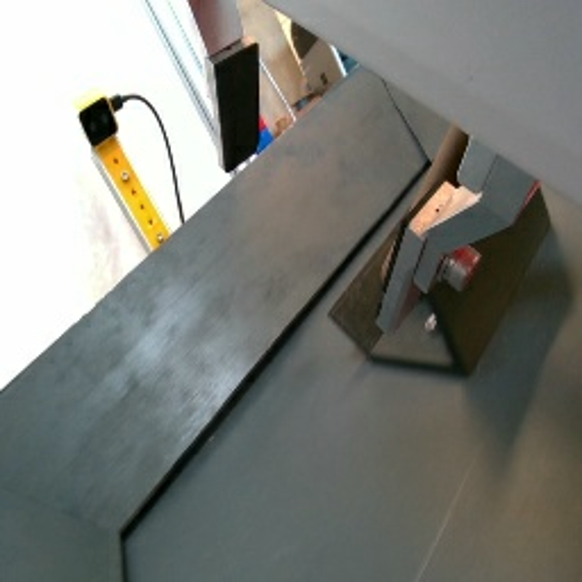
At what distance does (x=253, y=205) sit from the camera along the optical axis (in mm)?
494

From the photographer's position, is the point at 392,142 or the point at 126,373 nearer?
the point at 126,373

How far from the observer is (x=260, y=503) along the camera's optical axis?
0.776ft

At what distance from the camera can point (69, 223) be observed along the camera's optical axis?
52.9cm

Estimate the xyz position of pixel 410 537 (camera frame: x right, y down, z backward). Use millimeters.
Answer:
(55, 80, -155)

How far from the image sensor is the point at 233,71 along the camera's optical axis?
11.0cm

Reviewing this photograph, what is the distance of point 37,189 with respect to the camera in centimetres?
51.2

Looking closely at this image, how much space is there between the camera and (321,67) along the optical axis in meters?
2.816

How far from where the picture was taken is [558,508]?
0.128 m

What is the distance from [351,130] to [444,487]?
0.473 meters

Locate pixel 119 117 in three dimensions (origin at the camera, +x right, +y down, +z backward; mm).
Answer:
(-260, -209, -557)

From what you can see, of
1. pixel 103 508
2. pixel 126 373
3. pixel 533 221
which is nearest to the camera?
pixel 533 221

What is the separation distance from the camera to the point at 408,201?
1.562 ft

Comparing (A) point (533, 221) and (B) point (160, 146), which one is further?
(B) point (160, 146)

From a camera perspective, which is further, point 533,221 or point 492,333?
point 533,221

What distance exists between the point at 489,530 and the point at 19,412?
1.427ft

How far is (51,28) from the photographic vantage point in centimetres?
52.7

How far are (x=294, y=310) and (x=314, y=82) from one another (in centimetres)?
286.6

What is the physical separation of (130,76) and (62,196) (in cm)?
17.8

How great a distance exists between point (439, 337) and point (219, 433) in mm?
222

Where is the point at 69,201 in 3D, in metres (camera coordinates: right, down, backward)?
(-0.323, -0.104, -0.531)

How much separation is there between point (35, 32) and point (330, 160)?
1.501ft

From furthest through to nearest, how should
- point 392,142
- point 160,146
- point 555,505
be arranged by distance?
point 160,146, point 392,142, point 555,505
